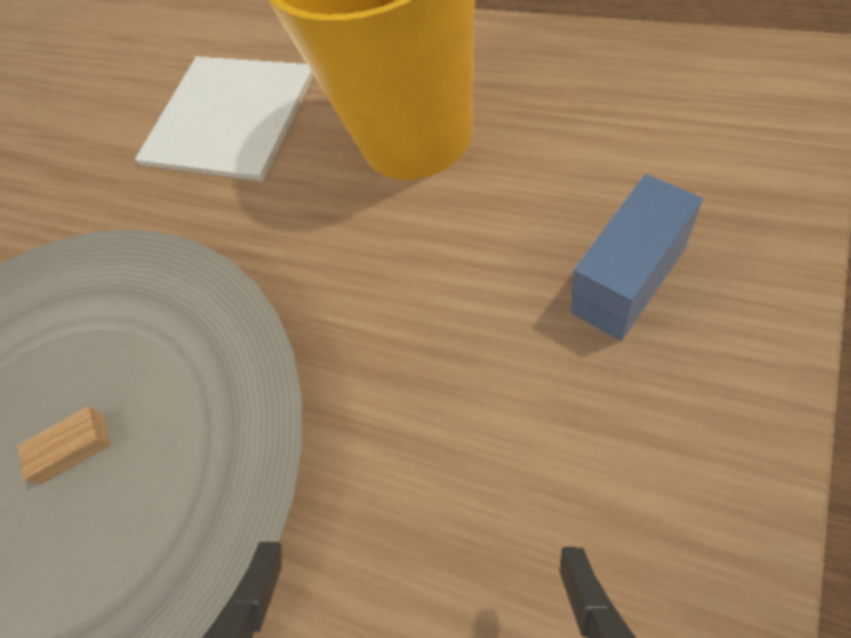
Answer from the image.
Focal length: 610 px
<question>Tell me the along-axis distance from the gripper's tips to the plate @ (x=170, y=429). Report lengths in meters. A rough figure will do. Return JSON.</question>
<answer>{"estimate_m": 0.11}</answer>
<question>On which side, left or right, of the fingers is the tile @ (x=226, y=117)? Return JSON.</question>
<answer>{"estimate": "left"}</answer>
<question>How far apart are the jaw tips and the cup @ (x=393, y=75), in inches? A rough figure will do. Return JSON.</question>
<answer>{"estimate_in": 7}</answer>
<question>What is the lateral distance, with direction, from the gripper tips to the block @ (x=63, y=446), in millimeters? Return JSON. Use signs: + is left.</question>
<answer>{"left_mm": 157}</answer>
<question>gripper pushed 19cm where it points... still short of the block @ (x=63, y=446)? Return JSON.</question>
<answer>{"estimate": false}</answer>
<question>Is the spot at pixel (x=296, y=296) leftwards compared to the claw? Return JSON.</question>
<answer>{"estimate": true}</answer>
